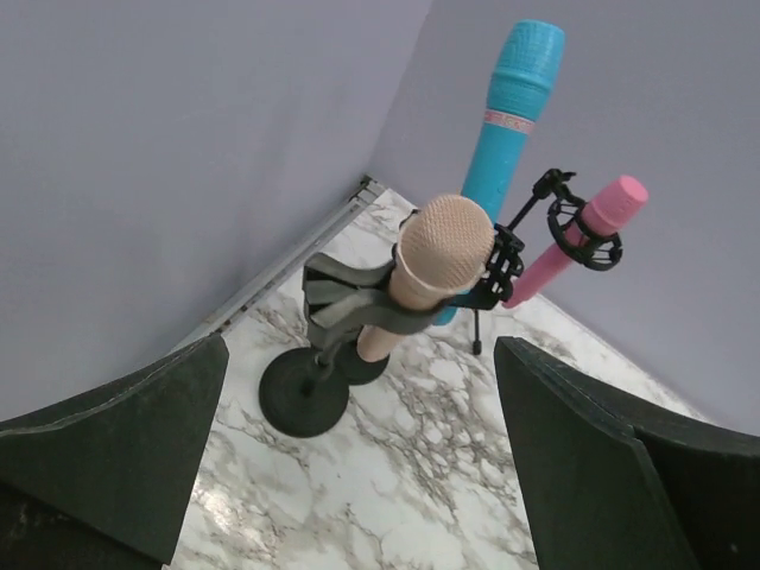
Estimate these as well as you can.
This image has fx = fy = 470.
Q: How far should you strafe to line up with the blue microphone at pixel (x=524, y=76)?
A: Right: 4.0 in
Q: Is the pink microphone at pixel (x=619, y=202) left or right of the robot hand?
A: Right
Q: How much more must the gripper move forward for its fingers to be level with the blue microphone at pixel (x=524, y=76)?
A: 9.2 in
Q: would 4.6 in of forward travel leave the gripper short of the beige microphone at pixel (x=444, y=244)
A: No
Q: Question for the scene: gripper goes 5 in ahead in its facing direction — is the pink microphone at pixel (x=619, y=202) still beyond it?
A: Yes
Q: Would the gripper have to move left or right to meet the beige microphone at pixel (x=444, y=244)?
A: Right
